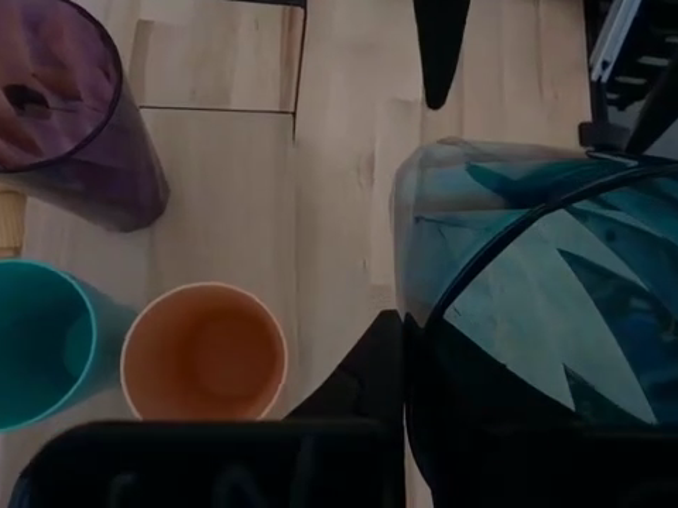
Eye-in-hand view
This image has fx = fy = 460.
> What is the distance between the camera and the spot at [249, 76]?
0.441m
> Camera distance of the spot at [592, 377]?
0.118m
> what is distance of the spot at [16, 174] to the camera
0.201m
> Kindly provide the distance between the spot at [249, 76] and the spot at [592, 377].
0.410m
> Please tell me the depth of the spot at [360, 261] as seen from the camera.
0.417m
> Need depth of the spot at [122, 144] from the camera.
0.234m
